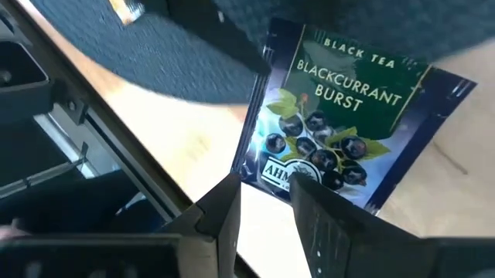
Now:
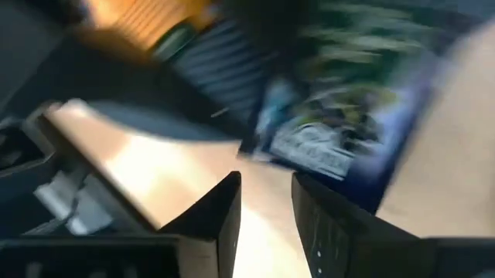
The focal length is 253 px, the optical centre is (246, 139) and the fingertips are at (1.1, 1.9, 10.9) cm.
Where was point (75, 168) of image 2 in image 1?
[75, 97]
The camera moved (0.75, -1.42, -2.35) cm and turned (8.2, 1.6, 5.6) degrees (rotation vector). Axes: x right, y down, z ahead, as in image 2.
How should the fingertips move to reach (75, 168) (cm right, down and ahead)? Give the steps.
Match in image 1: (75, 97)
Lens distortion: small, but there's too little parallax to triangulate reliably
Depth ≈ 19.7 cm
Right of the camera ≈ -13.5 cm
Down from the camera ≈ 2.3 cm
Offset = (right, down, depth) - fingertips = (-13.5, 2.3, 19.7) - (1.1, 1.9, 10.9) = (-14.6, 0.4, 8.8) cm
Between the fingers? no
